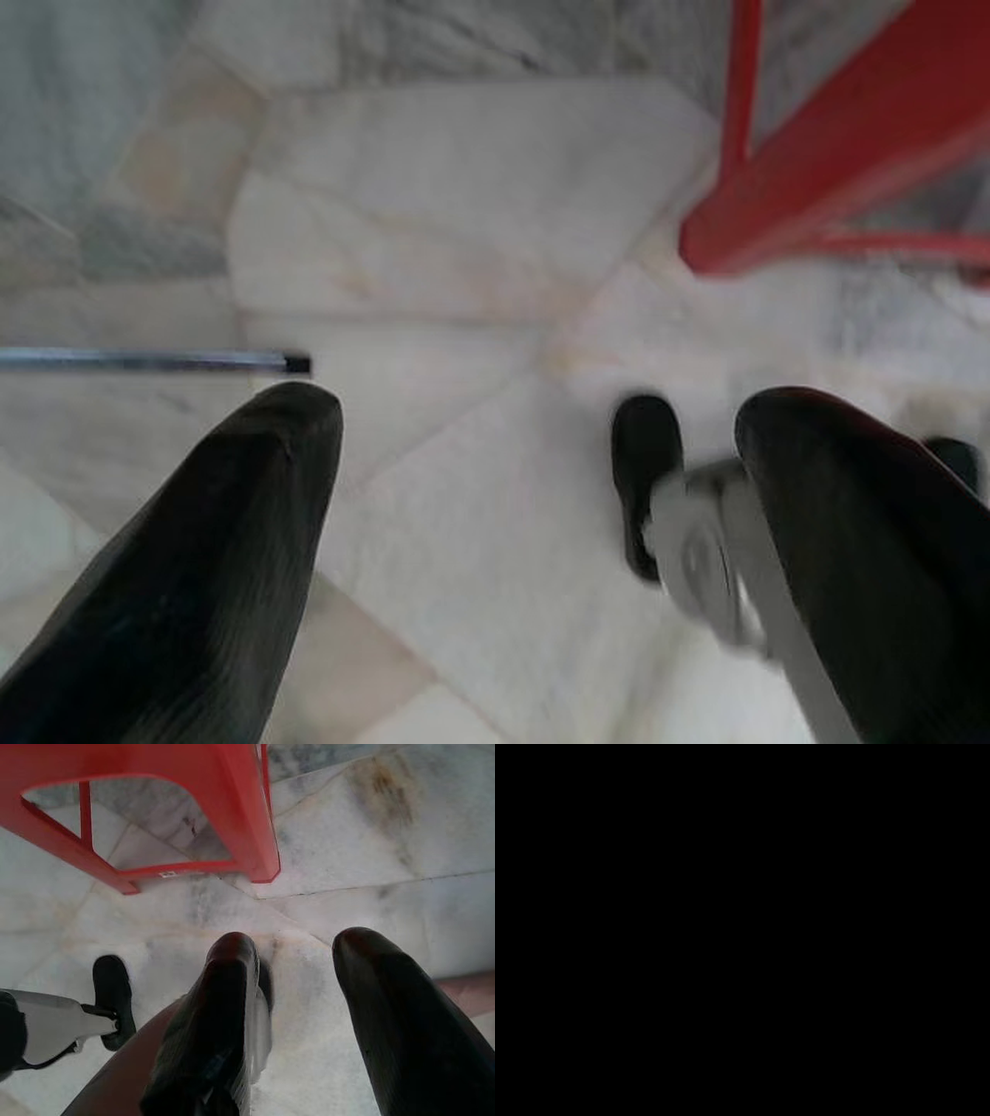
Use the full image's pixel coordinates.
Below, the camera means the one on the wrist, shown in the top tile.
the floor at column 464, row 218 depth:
65.1 centimetres
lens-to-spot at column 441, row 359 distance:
65.4 centimetres
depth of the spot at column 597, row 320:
64.4 centimetres
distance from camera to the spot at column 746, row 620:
29.8 centimetres
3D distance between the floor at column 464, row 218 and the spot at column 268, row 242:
21.0 centimetres
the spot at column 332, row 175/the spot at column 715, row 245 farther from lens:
the spot at column 332, row 175
